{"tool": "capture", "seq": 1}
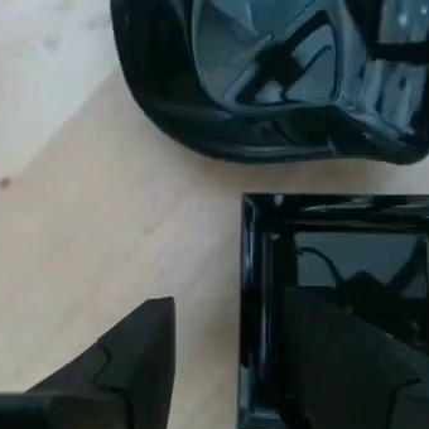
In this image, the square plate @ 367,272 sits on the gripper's right.
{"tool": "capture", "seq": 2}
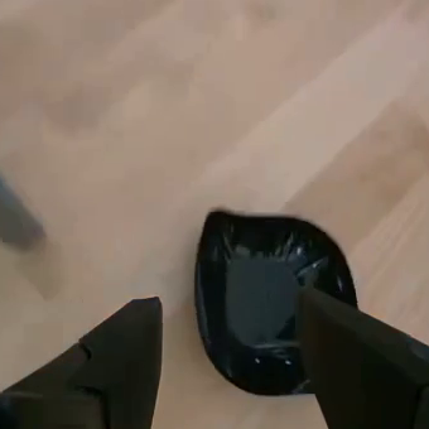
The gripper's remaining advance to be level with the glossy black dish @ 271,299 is 87 millimeters.
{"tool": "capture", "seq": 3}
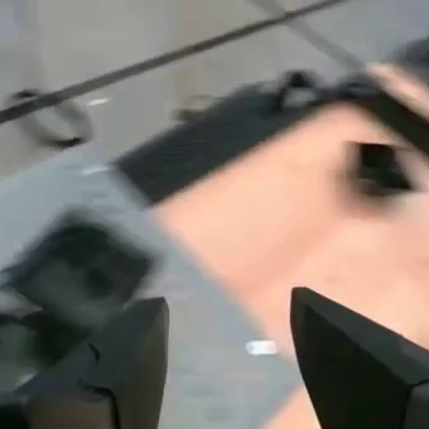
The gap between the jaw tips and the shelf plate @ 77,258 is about 152 millimeters.
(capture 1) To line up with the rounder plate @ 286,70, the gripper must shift right.
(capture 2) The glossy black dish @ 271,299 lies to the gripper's right.
